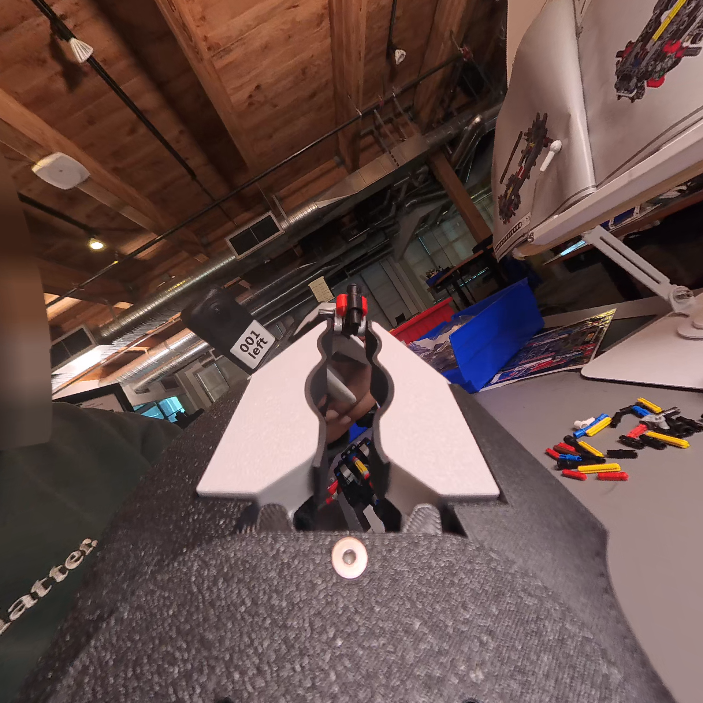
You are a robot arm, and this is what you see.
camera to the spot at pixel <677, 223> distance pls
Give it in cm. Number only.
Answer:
135.9
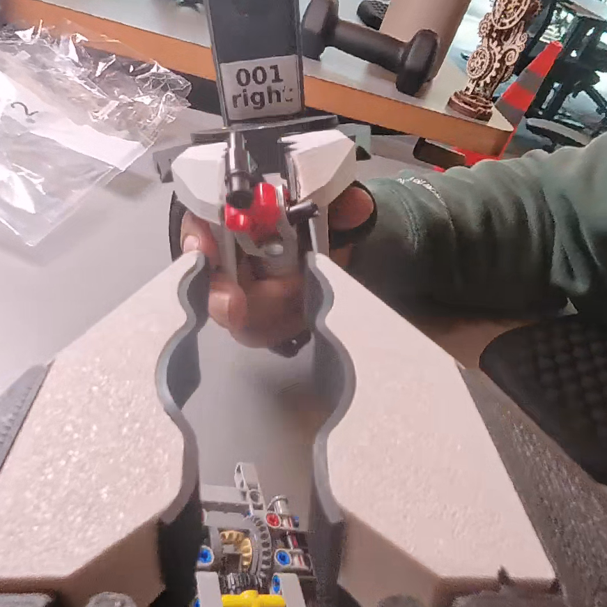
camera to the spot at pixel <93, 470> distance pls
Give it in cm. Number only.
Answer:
7.4
